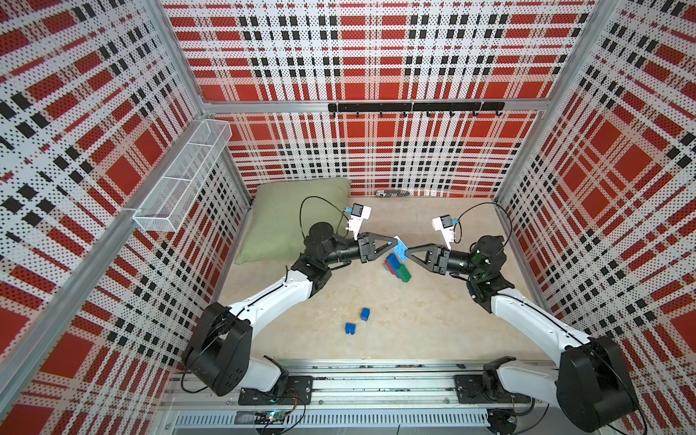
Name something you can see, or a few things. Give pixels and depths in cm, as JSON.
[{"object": "white wire basket shelf", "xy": [166, 203], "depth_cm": 70.6}, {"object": "black hook rail", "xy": [333, 107], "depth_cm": 89.6}, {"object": "flag print rolled pouch", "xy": [382, 192], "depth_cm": 123.0}]
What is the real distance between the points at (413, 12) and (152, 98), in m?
0.748
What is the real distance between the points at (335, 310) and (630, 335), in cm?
80.2
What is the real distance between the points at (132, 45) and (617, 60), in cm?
123.9
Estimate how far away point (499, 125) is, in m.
1.004
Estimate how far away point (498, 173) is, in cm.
117.2
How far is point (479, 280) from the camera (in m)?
0.635
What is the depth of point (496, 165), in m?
1.140
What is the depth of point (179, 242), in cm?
82.2
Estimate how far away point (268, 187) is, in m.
1.191
